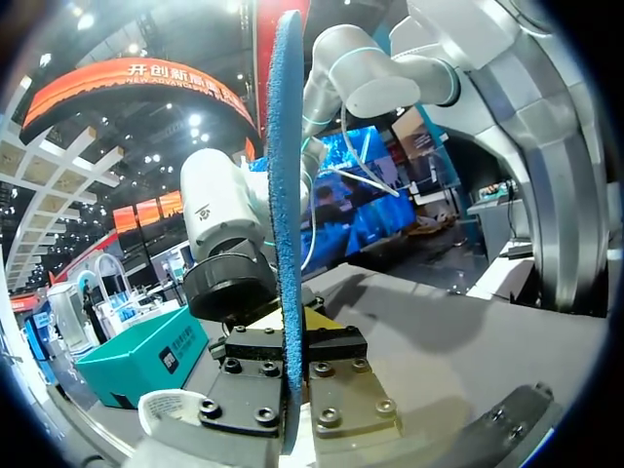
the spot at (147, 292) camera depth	13.5 ft.
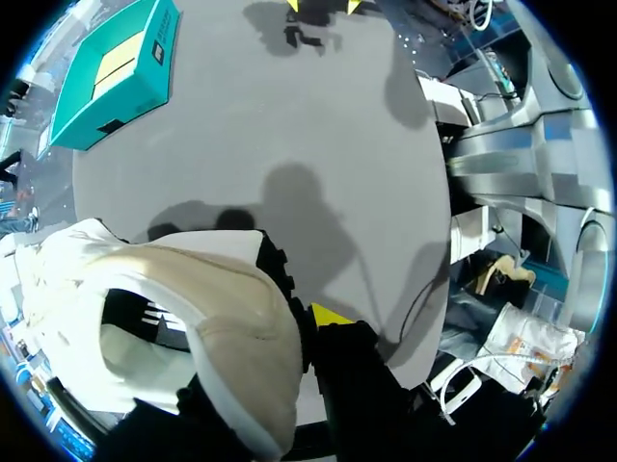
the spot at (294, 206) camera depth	1.2 ft.
